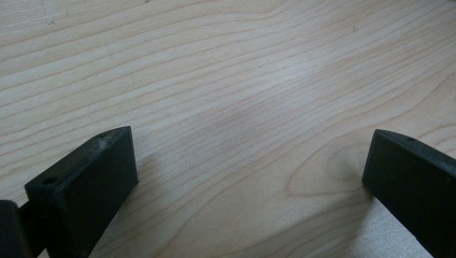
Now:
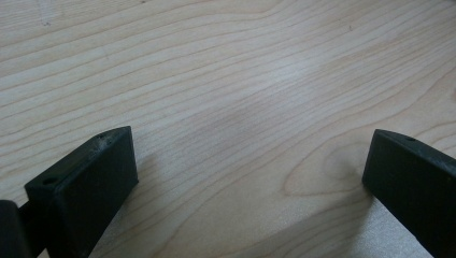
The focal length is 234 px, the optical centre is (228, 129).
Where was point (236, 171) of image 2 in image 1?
[239, 171]
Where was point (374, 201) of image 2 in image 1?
[377, 202]
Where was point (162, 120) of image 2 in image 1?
[166, 120]
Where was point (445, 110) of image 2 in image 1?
[450, 111]
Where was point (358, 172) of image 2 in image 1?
[362, 173]
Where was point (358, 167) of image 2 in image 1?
[362, 167]
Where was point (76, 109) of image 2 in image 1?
[80, 107]
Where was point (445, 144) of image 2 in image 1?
[450, 145]
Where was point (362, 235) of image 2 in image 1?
[366, 236]
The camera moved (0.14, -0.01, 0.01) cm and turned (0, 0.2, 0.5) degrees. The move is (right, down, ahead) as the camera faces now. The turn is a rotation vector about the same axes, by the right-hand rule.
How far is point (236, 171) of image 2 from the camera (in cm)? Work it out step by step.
In image 1: (239, 171)
Lens distortion: small
Corrected for the turn = (239, 171) rotated by (0, -0.2, -0.5) degrees = (239, 171)
Shift in x = 239 - 236 = 3 px, too small to triangulate
Depth by eye: about 9.7 cm
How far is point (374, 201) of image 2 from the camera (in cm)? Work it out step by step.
In image 1: (377, 202)
Lens distortion: small
Corrected for the turn = (377, 202) rotated by (0, -0.2, -0.5) degrees = (376, 201)
Shift in x = 376 - 374 = 2 px, too small to triangulate
Depth by eye: about 9.2 cm
